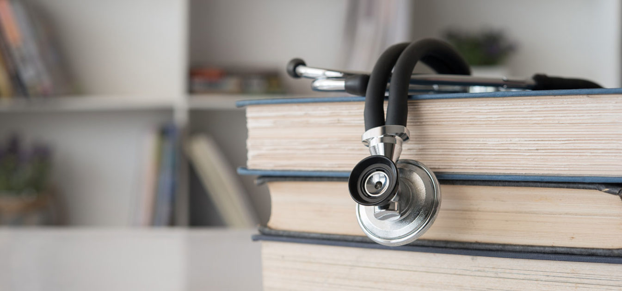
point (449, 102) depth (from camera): 0.37 m
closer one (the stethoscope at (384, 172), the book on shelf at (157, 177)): the stethoscope
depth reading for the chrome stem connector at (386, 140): 0.33 m
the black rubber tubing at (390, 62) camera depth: 0.37 m
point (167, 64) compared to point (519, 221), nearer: point (519, 221)
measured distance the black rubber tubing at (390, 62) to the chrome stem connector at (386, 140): 0.06 m
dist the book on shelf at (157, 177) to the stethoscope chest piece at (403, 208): 1.14 m
